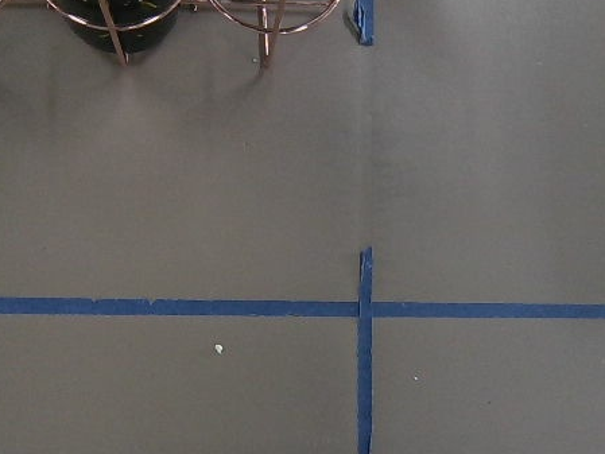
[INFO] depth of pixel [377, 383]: 0.40 m
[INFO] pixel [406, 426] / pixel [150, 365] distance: 0.16 m
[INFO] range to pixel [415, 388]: 0.40 m
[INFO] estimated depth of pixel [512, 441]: 0.41 m
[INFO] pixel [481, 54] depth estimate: 0.43 m
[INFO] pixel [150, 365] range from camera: 0.37 m
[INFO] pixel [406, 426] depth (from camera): 0.40 m
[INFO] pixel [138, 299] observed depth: 0.38 m
